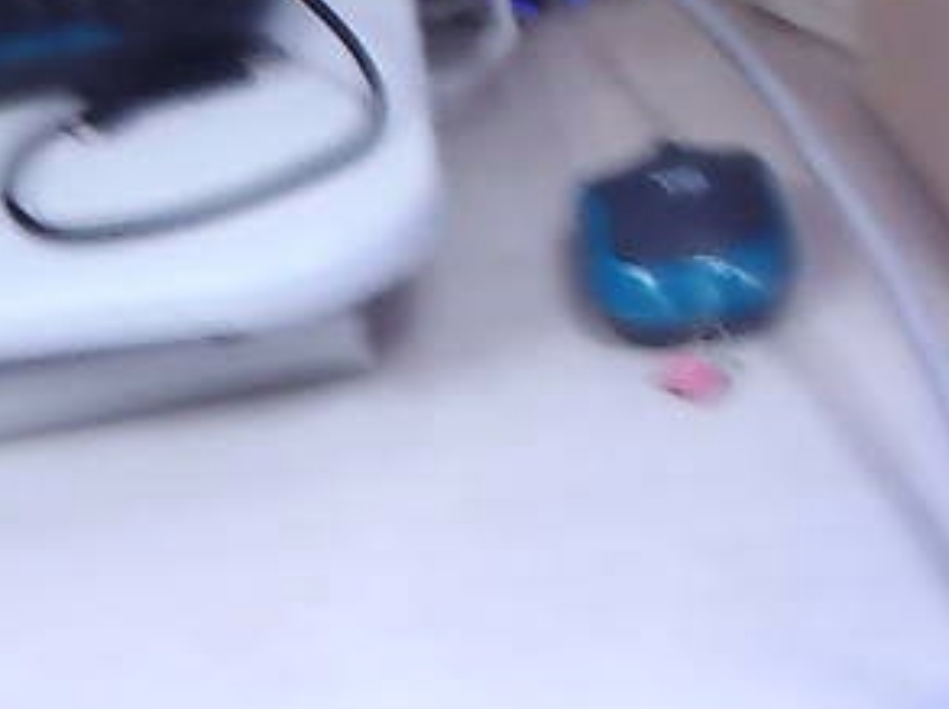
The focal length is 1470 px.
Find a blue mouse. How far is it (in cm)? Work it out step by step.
Location: (685, 231)
Endpoints: (582, 261), (788, 220)
Size in the image = √((788 − 582)² + (261 − 220)²) = 210 px
Physical size ≈ 5.5 cm
Depth = focal length × physical size / size in the image = 1470 × 5.5 / 210 = 38.5 cm
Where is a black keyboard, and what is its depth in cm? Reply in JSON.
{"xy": [102, 14], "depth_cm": 50.1}
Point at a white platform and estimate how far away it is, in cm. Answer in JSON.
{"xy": [455, 607], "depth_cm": 34.0}
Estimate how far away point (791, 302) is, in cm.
41.0
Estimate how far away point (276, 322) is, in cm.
38.4
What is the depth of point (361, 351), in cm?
41.8
